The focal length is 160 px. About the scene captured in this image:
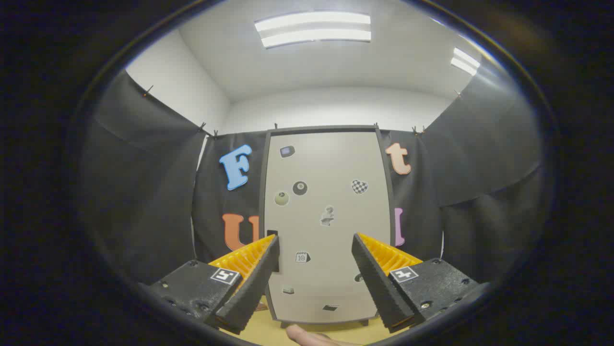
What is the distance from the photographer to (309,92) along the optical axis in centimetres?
187.6

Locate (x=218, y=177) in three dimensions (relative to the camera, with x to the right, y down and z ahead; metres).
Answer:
(-0.719, -0.015, 1.057)

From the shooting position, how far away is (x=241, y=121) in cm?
179.9

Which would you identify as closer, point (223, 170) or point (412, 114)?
point (223, 170)

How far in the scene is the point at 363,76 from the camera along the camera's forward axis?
1637 mm

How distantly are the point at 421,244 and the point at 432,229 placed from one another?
5.92 inches

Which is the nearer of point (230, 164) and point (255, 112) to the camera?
point (230, 164)

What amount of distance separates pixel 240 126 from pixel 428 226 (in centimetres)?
230.0

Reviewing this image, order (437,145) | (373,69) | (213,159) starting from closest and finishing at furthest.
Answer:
(437,145) → (213,159) → (373,69)

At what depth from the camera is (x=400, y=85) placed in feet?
5.455

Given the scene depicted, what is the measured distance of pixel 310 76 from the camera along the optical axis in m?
1.698

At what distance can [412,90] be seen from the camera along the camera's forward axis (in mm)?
1694

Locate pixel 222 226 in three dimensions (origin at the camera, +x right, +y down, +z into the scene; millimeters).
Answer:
(-617, 368, 910)

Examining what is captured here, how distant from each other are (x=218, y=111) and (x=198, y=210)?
1.614 meters

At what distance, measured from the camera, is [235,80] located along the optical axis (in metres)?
1.621

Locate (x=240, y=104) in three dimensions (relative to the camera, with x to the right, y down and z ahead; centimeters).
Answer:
(-109.6, -131.8, 196.8)

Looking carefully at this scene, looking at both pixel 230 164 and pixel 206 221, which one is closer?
pixel 206 221

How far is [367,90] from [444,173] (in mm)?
1714

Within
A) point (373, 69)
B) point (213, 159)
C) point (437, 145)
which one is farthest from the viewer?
point (373, 69)

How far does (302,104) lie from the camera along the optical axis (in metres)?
1.787

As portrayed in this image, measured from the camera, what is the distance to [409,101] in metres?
1.655

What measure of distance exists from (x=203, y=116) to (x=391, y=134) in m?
2.044

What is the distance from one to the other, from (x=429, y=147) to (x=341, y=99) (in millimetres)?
1309
